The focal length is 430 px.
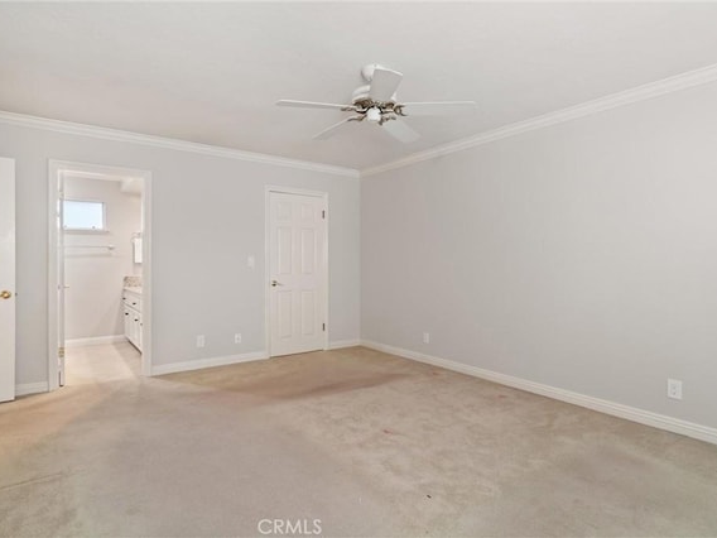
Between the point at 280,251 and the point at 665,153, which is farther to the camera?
the point at 280,251

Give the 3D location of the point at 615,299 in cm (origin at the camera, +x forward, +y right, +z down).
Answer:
(338, 202, 24)

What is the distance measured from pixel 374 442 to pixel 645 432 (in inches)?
76.4

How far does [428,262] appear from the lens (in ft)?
16.5

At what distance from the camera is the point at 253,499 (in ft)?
7.11

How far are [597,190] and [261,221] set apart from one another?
3567 millimetres

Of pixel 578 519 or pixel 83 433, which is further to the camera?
pixel 83 433

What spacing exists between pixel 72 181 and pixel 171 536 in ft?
19.6

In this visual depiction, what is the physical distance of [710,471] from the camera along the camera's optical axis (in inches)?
98.2

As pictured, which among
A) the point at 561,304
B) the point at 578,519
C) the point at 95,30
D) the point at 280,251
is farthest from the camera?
the point at 280,251

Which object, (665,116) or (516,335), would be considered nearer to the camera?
(665,116)

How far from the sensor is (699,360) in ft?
9.73

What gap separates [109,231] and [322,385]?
173 inches

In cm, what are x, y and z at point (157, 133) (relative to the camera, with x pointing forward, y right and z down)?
(428, -204, -138)

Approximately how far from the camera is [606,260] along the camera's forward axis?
343 centimetres

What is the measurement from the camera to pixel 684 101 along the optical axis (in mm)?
3014

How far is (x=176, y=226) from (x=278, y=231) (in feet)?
4.07

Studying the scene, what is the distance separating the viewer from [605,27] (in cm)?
237

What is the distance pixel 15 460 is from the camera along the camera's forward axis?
2519 millimetres

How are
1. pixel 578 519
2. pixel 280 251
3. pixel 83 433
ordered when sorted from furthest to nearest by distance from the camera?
pixel 280 251, pixel 83 433, pixel 578 519

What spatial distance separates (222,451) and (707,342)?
331 centimetres

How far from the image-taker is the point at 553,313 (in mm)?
3799

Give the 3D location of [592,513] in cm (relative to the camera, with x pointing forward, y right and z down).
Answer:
(208, 113, 118)
